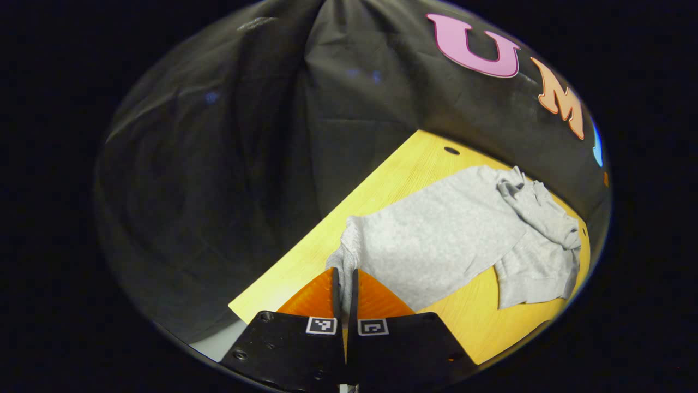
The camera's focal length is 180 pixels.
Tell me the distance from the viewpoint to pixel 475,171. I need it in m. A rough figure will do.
0.33 m

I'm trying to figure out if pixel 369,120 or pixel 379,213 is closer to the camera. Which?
pixel 379,213

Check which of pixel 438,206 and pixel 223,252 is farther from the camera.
pixel 223,252

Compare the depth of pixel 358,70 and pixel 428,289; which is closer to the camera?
pixel 428,289

